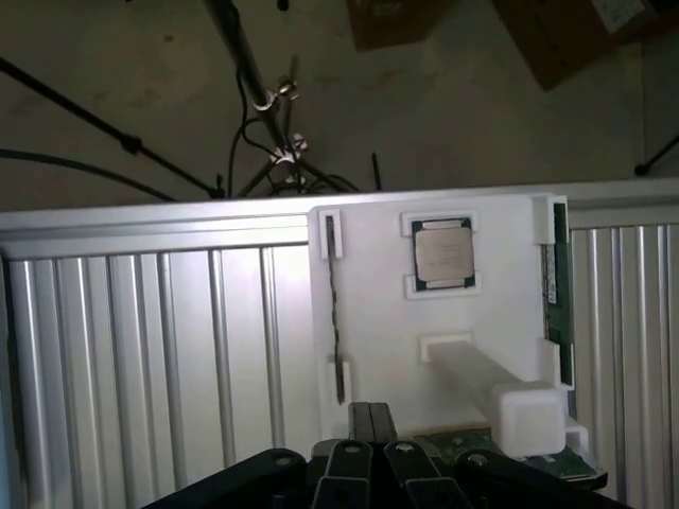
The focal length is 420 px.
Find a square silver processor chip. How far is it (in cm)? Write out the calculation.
Position in the image: (444, 248)
Opposite edges: (441, 220), (446, 287)
Apparent size = √((446 − 441)² + (287 − 220)²) = 67 px
Actual size ≈ 5.0 cm
Depth = focal length × actual size ÷ apparent size = 420 × 5.0 ÷ 67 = 31.3 cm
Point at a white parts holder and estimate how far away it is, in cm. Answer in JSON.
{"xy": [524, 413], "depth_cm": 18.1}
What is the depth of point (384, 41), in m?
1.150
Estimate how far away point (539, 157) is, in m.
1.185
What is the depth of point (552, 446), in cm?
18.1
